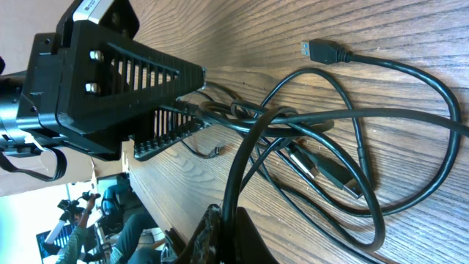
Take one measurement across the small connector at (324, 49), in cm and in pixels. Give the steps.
Physical size ≈ 1.6 cm
Edges: (322, 62), (327, 40)
Size in pixels = sqrt((327 - 322)^2 + (62 - 40)^2) = 23 px
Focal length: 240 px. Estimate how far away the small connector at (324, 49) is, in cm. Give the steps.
Depth = focal length * physical size / size in pixels = 240 * 1.6 / 23 = 16.7 cm
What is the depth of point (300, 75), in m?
0.212
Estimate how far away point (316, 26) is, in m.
0.192
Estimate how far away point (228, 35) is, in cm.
28.5
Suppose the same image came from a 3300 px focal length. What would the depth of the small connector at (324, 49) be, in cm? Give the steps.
Depth = focal length * physical size / size in pixels = 3300 * 1.6 / 23 = 229.6 cm
